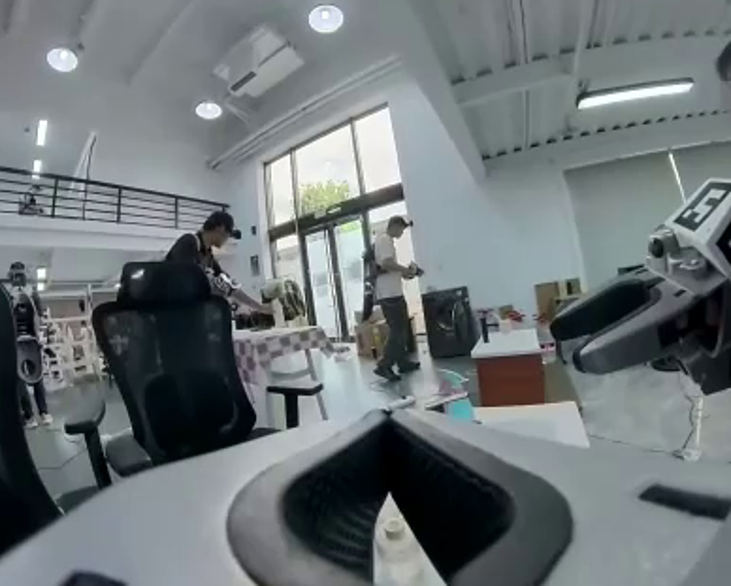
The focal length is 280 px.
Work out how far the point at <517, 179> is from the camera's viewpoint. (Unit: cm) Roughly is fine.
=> Around 370 cm.
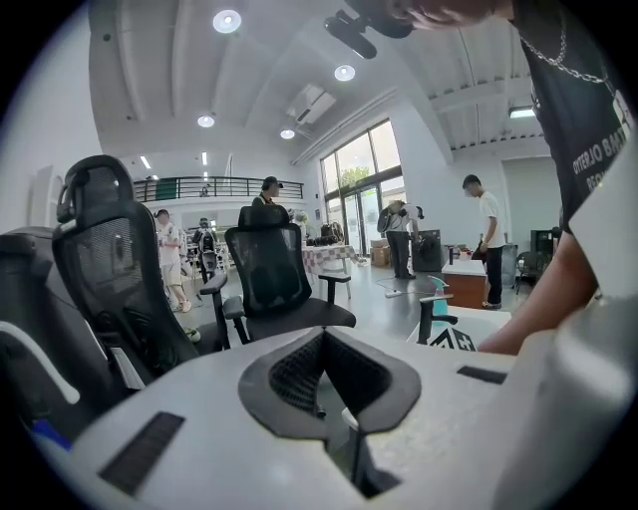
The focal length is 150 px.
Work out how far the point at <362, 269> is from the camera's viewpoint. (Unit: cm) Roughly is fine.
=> Around 374 cm.
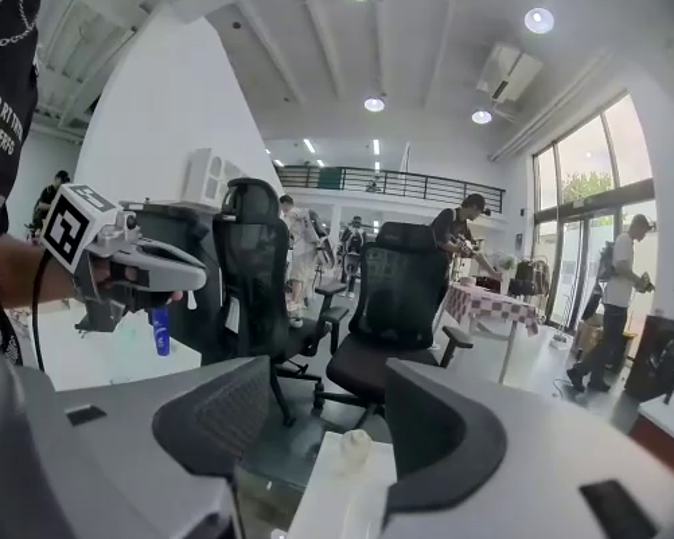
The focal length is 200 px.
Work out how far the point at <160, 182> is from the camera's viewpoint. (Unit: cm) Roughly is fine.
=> Around 162 cm.
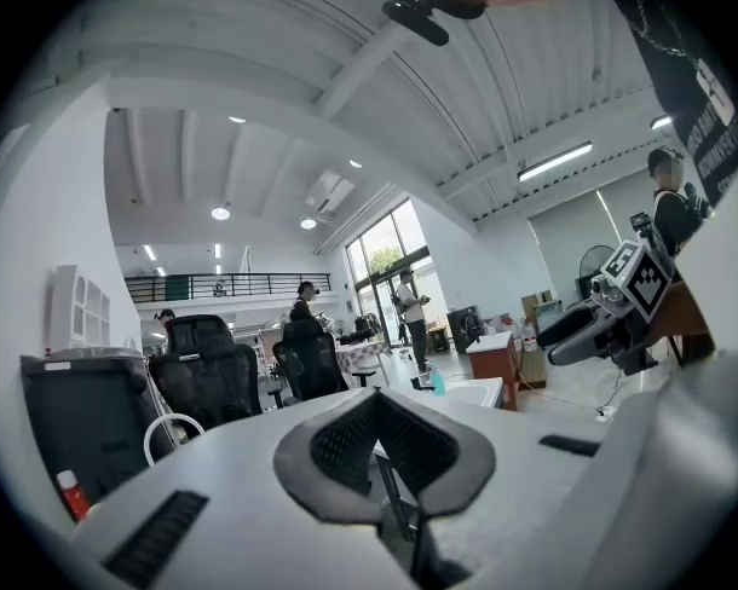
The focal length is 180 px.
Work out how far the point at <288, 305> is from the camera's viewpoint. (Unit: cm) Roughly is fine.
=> Around 640 cm.
